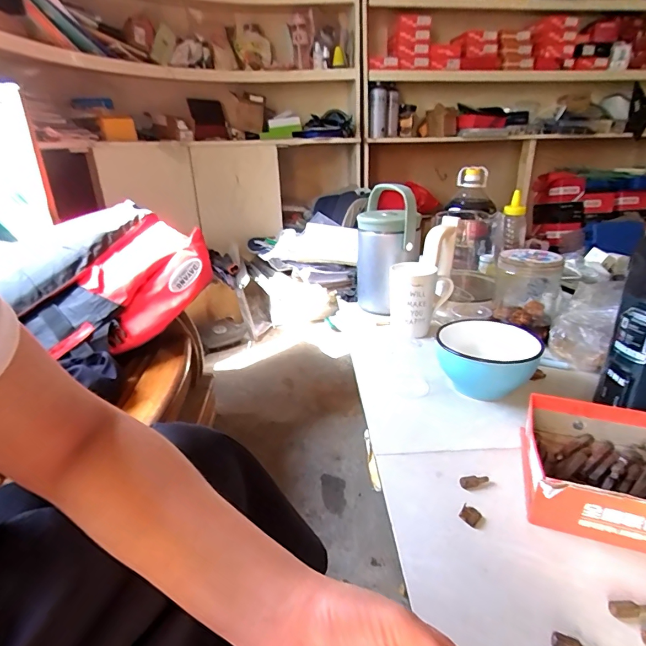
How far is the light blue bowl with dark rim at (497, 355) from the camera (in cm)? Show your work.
Edge pixels: (436, 350), (544, 349)
True size ~ 15.6 cm
Size in pixels = sqrt((544 - 436)**2 + (350 - 349)**2) = 108 px
Focal length ~ 410 px
Distance = focal length * true size / size in pixels = 410 * 15.6 / 108 = 59.2 cm
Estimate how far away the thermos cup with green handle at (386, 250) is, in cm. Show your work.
Edge pixels: (390, 183), (387, 315)
True size ~ 27.9 cm
Size in pixels = sqrt((390 - 387)**2 + (315 - 183)**2) = 132 px
Distance = focal length * true size / size in pixels = 410 * 27.9 / 132 = 86.7 cm
